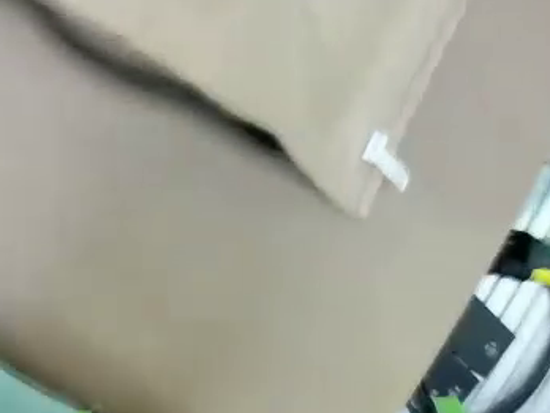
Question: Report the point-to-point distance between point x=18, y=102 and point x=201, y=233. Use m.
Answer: 0.142 m

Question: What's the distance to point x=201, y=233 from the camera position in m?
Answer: 0.359 m

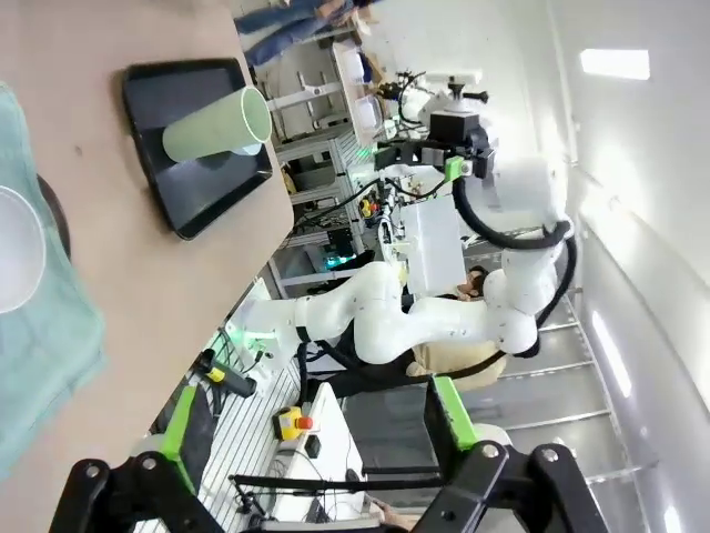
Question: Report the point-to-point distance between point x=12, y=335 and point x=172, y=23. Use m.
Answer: 0.601 m

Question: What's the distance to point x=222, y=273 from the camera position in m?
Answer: 0.704 m

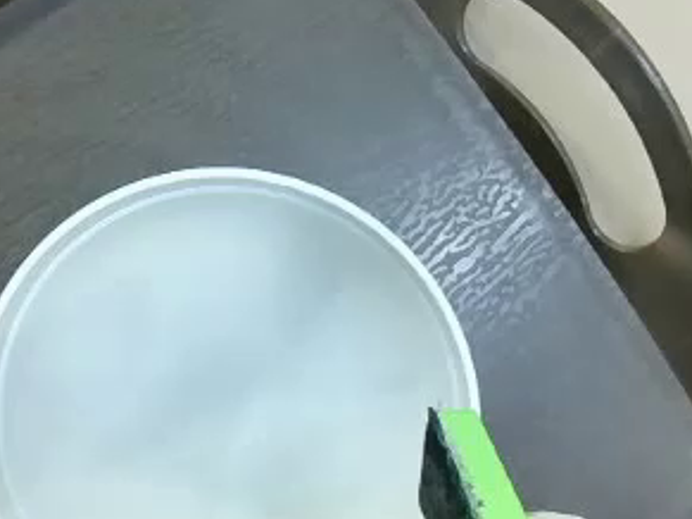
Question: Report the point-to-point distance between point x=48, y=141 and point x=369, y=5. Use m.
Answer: 0.103 m

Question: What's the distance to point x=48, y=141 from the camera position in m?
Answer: 0.240 m

